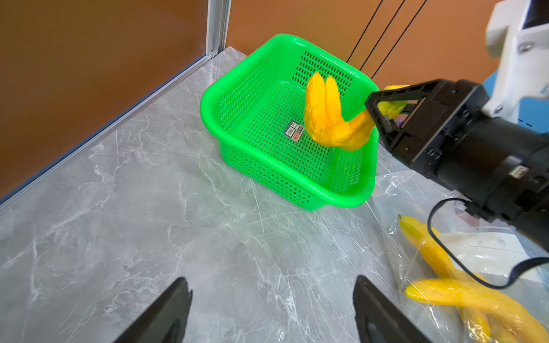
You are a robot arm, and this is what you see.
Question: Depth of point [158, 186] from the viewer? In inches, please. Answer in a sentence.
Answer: Measured from the camera, point [158, 186] is 11.7 inches away.

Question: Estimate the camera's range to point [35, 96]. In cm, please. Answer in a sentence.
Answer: Point [35, 96] lies at roughly 23.8 centimetres from the camera.

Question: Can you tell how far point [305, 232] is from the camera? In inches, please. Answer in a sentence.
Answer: In this image, the depth of point [305, 232] is roughly 12.9 inches.

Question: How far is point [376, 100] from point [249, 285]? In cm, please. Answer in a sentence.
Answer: Between point [376, 100] and point [249, 285], the distance is 25.4 centimetres.

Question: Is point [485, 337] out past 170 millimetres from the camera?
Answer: Yep.

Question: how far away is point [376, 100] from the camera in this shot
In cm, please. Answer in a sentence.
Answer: Point [376, 100] has a depth from the camera of 23.1 centimetres.

